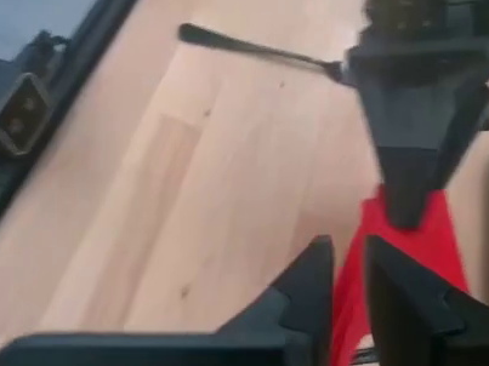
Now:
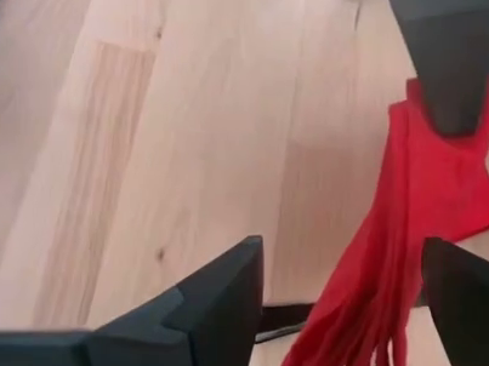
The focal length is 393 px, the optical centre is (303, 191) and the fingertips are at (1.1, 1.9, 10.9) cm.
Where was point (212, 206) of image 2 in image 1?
[233, 256]
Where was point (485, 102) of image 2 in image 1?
[427, 210]
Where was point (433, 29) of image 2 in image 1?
[394, 156]
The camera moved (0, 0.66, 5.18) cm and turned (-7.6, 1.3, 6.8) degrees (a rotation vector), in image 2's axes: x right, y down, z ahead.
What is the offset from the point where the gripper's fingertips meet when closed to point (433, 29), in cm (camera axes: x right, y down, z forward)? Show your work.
Match in image 1: (394, 156)
Lens distortion: small
Without the rotation = (394, 156) rotated by (7.6, -1.3, -6.8) degrees = (379, 93)
Disparity in y = 93 - 29 = 64 px
Pixels from centre = 93 - 191 = -98 px
Depth = (focal length * move down - pixels from centre * move ahead) / disparity = (393 * 0.66 - (-98) * 5.18) / 64 = (259.38 - (-507.64)) / 64 = 767.02 / 64 = 12.0 cm
Right of the camera = (x - centre x) * depth / focal length = (433 - 303) * 12.0 / 393 = 4.0 cm
Down from the camera = (y - centre y) * depth / focal length = (29 - 191) * 12.0 / 393 = -4.9 cm
Offset = (right, down, depth) - fingertips = (4.0, -4.9, 12.0) - (1.1, 1.9, 10.9) = (2.9, -6.8, 1.1) cm
Between the fingers? no
